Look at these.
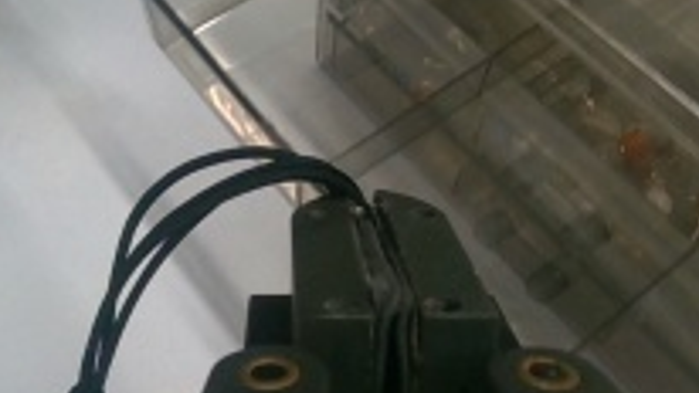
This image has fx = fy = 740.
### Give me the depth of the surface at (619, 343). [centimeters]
~24.4 centimeters.

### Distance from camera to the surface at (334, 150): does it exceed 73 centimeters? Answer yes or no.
No.

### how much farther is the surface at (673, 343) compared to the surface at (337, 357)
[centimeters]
~14.4 centimeters.

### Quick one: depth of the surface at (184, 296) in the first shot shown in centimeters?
~26.0 centimeters.

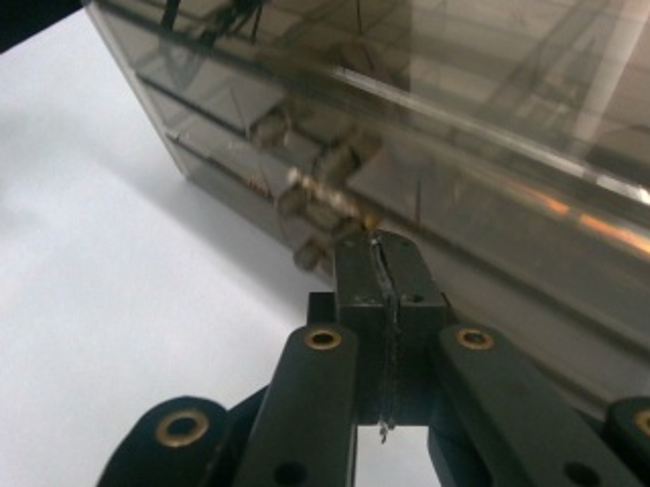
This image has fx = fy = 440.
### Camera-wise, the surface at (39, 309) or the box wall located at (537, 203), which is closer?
The box wall located at (537, 203).

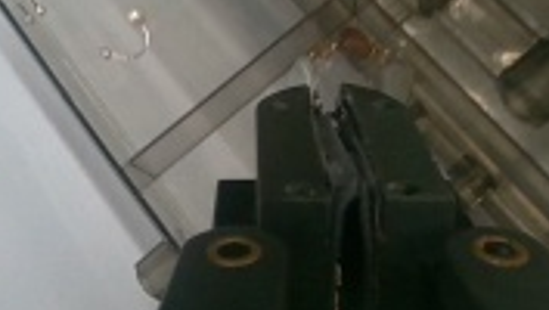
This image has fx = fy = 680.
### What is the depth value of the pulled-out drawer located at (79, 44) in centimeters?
~21.6 centimeters.

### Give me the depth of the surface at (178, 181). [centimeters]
~20.1 centimeters.

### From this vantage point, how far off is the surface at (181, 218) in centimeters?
~19.8 centimeters.

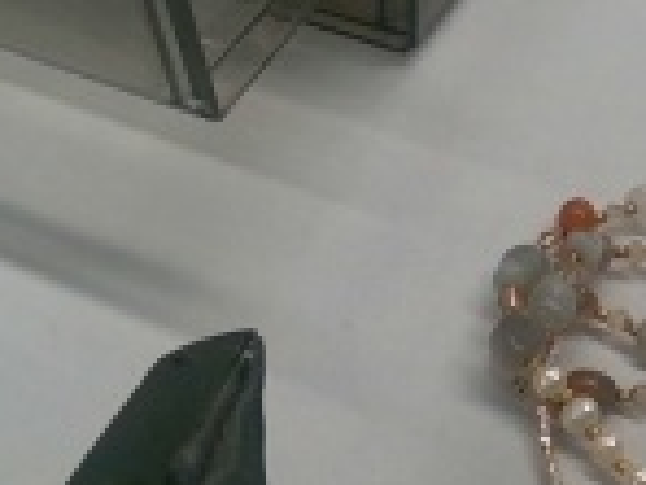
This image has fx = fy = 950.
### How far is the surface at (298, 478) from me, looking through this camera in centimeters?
~14.4 centimeters.

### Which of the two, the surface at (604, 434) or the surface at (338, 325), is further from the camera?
The surface at (338, 325).

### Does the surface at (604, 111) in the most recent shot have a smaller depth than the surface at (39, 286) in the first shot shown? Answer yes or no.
Yes.

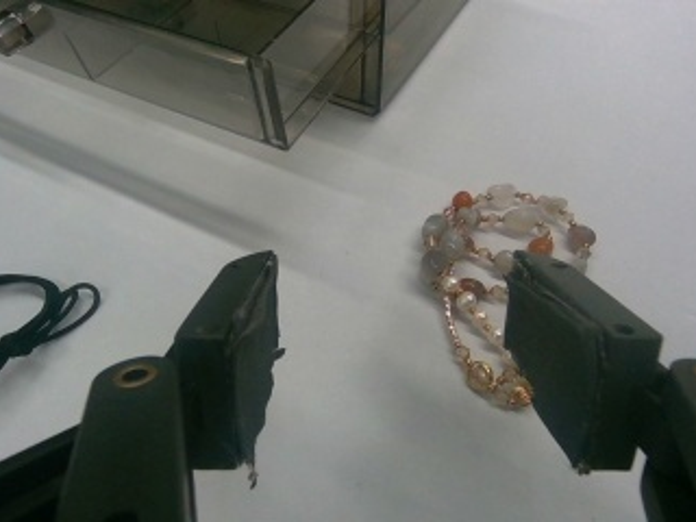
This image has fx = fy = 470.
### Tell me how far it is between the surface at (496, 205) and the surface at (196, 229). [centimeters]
~10.7 centimeters.

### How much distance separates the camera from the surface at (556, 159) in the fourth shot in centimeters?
~18.4 centimeters.

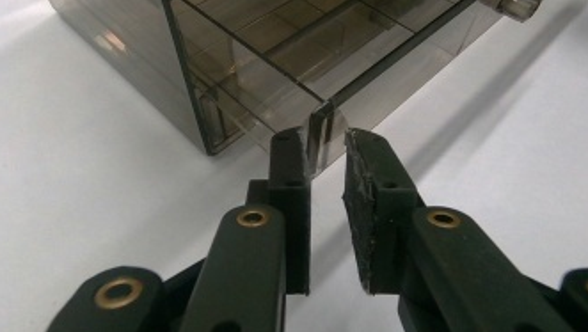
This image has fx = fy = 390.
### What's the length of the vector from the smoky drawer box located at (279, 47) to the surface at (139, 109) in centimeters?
~7.2 centimeters.

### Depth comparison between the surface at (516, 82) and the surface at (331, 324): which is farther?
The surface at (516, 82).

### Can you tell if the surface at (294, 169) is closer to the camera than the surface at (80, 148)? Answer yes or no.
Yes.

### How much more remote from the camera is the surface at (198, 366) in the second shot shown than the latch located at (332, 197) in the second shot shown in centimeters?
~4.0 centimeters.

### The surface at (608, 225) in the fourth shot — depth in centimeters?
~16.7 centimeters.

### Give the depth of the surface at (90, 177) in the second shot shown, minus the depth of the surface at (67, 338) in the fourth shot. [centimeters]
9.9 centimeters.

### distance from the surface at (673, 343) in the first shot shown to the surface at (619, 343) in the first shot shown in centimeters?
~2.3 centimeters.

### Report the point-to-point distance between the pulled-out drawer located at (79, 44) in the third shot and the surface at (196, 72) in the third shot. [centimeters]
~4.1 centimeters.

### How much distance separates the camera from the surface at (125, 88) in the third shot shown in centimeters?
~21.0 centimeters.

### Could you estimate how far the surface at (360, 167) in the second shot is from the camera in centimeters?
~12.3 centimeters.

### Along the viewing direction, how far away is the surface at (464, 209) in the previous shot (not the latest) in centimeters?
~16.1 centimeters.

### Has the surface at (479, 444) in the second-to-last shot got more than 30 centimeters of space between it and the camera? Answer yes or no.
No.

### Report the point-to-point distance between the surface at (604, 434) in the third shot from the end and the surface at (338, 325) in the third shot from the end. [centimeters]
~4.9 centimeters.

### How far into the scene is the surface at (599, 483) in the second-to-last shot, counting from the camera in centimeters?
~11.9 centimeters.

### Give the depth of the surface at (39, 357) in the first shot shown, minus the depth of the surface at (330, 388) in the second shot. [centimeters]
18.5 centimeters.

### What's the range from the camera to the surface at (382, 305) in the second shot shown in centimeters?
~7.8 centimeters.

